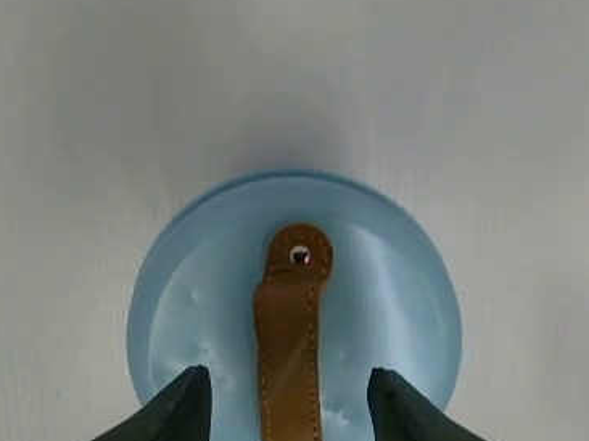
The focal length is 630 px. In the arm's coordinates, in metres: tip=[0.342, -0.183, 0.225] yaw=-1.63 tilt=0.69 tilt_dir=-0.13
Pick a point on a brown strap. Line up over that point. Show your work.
Brown strap: pixel (298, 261)
Going straight down, the gripper lands at: (290, 352)
Error right in the image: about 0.002 m
Error up in the image: about 0.026 m
Image right, in the arm's axes = (cos(yaw), sin(yaw)) = (cos(-1.63), sin(-1.63)) = (-0.059, -0.998)
Image up, in the arm's axes = (-sin(yaw), cos(yaw)) = (0.998, -0.059)
Move = error right * image right + error up * image up = 0.002 * (-0.059, -0.998) + 0.026 * (0.998, -0.059) = (0.026, -0.004) m
New position = tip + move = (0.342, -0.183) + (0.026, -0.004) = (0.368, -0.187) m
Length of the move = sqrt(0.026^2 + (-0.004)^2) = 0.026 m
Lined up before moving (within 0.02 m)? 0.026 >= 0.02, so no
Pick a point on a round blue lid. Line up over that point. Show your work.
Round blue lid: pixel (388, 313)
Going straight down, the gripper lands at: (290, 352)
Error right in the image: about 0.029 m
Error up in the image: about 0.011 m
Image right, in the arm's axes = (cos(yaw), sin(yaw)) = (cos(-1.63), sin(-1.63)) = (-0.059, -0.998)
Image up, in the arm's axes = (-sin(yaw), cos(yaw)) = (0.998, -0.059)
Move = error right * image right + error up * image up = 0.029 * (-0.059, -0.998) + 0.011 * (0.998, -0.059) = (0.009, -0.030) m
New position = tip + move = (0.342, -0.183) + (0.009, -0.030) = (0.351, -0.213) m
Length of the move = sqrt(0.009^2 + (-0.030)^2) = 0.031 m
Lined up before moving (within 0.02 m)? 0.031 >= 0.02, so no
